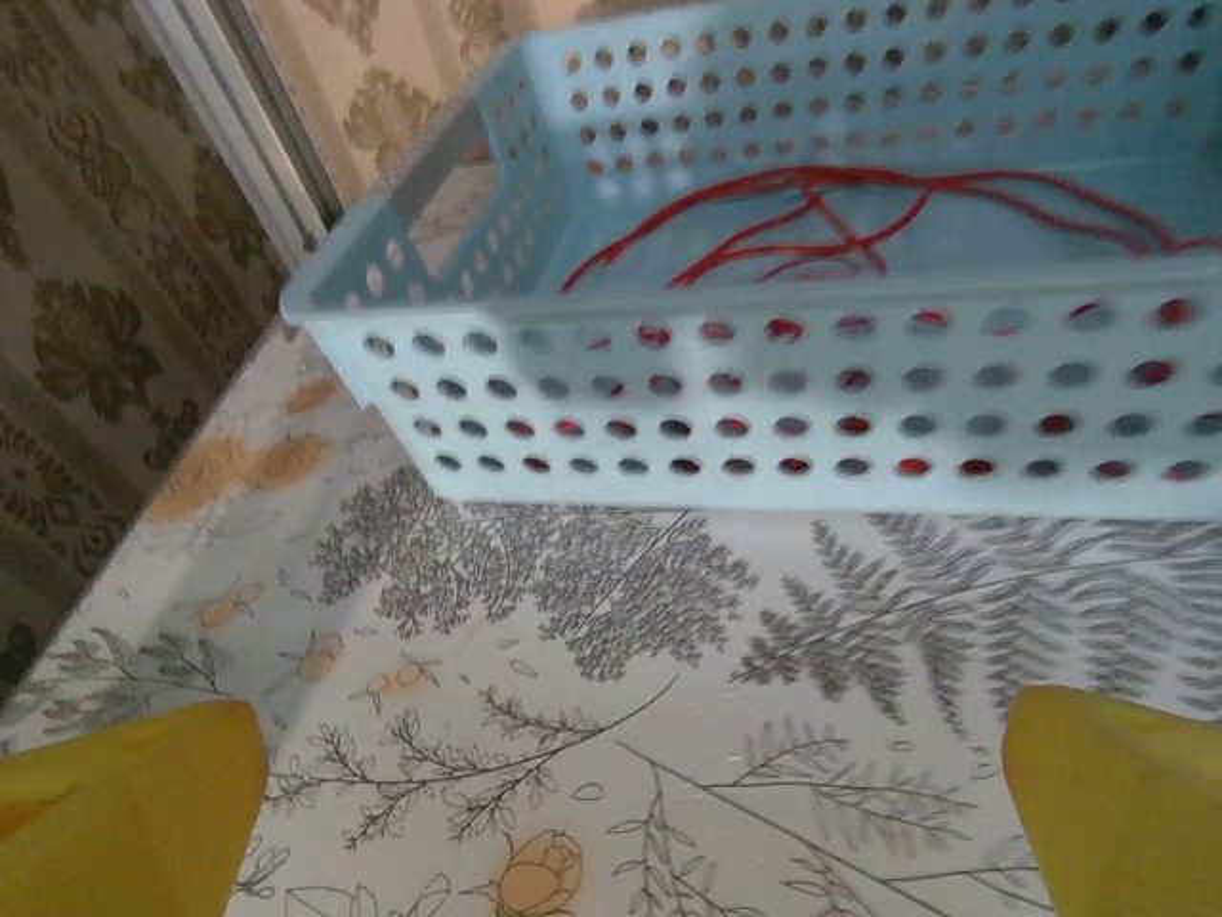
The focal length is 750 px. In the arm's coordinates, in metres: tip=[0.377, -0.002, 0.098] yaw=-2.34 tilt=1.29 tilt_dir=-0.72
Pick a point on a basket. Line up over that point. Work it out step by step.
Basket: pixel (1054, 396)
Going straight down, the gripper lands: below the picture
Offset right in the picture ≈ 0.091 m
Offset up in the picture ≈ 0.084 m
Picture right, in the arm's axes = (cos(yaw), sin(yaw)) = (cos(-2.34), sin(-2.34)) = (-0.696, -0.718)
Picture up, in the arm's axes = (-sin(yaw), cos(yaw)) = (0.718, -0.696)
Move = offset right × picture right + offset up × picture up = 0.091 × (-0.696, -0.718) + 0.084 × (0.718, -0.696) = (-0.003, -0.124) m
Target = tip + move = (0.377, -0.002) + (-0.003, -0.124) = (0.374, -0.126) m
Distance to move = √((-0.003)² + (-0.124)²) = 0.124 m
Lined up to begin with (within 0.02 m)? 0.124 ≥ 0.02, so no
